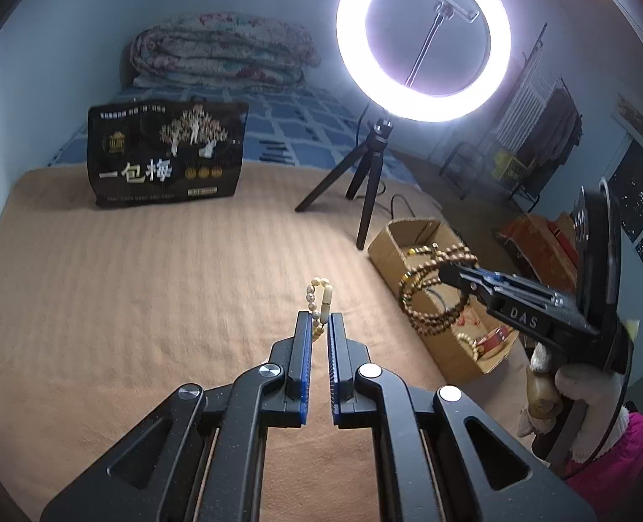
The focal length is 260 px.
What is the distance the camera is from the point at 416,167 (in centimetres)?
176.3

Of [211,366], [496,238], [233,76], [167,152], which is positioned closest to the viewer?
[211,366]

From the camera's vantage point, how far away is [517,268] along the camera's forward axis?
1356mm

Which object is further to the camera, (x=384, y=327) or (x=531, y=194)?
(x=531, y=194)

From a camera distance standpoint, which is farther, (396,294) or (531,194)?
(531,194)

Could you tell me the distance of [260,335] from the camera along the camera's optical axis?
0.267m

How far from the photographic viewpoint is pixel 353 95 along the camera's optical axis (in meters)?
1.424

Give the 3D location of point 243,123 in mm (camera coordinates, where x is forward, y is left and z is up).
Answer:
(319, 110, 194)

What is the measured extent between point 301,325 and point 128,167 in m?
0.330

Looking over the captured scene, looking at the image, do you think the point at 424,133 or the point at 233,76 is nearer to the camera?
the point at 233,76

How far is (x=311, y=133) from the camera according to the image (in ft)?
2.317

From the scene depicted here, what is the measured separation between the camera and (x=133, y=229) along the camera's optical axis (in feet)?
0.931

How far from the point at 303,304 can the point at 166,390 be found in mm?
186

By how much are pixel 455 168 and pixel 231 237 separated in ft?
7.900

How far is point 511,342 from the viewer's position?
12.15 inches

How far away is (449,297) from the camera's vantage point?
0.407 metres

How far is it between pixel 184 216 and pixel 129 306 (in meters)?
0.158

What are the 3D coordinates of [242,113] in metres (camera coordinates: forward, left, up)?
(0.308, 0.110, 0.205)

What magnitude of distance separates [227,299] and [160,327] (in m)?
0.084

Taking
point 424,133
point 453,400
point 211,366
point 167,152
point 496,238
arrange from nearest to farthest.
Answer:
1. point 453,400
2. point 211,366
3. point 167,152
4. point 496,238
5. point 424,133

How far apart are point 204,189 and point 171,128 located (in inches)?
4.28

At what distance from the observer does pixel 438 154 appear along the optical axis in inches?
77.58

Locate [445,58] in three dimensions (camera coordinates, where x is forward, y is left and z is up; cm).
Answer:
(23.5, -16.5, 26.5)
